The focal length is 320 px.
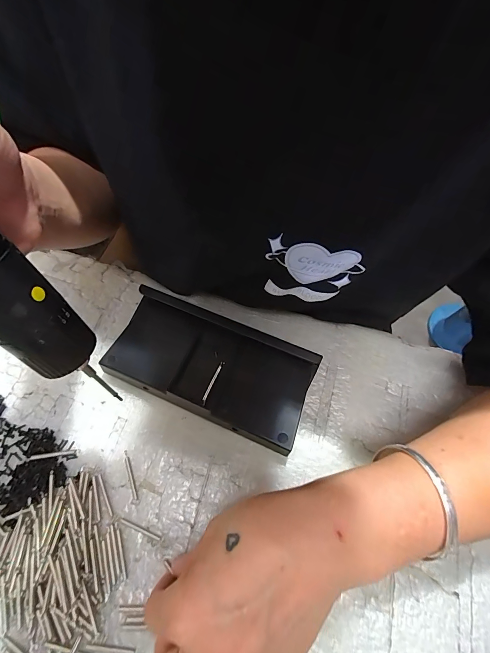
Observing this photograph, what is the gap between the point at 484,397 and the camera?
0.199 m

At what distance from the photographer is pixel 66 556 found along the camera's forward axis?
0.213 m

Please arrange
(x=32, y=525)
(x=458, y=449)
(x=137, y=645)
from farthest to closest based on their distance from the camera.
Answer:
(x=32, y=525)
(x=137, y=645)
(x=458, y=449)

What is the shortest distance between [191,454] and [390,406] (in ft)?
0.542

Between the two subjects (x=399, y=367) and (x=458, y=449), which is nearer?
(x=458, y=449)

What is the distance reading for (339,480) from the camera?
169 mm

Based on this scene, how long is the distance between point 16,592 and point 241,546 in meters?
0.166

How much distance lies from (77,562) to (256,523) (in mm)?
141

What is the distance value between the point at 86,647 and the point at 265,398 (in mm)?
189

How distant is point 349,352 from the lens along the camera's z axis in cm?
28.2

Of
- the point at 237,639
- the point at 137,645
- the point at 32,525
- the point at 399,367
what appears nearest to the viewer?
the point at 237,639

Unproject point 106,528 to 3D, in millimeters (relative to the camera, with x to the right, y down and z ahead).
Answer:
(-98, 143, 225)

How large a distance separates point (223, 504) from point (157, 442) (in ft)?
0.227

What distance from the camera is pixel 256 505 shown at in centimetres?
17.0

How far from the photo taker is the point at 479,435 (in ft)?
0.570

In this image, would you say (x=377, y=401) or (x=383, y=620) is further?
(x=377, y=401)

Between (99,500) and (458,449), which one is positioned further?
(99,500)

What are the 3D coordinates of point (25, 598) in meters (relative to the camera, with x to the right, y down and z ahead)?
(-0.141, 0.175, 0.204)

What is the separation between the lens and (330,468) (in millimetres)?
243

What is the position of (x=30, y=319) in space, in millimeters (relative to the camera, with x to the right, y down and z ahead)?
(-93, -3, 138)

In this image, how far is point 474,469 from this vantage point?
0.163 meters

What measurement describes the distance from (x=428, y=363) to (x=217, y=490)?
205 mm

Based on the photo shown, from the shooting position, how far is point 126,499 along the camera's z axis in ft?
0.772
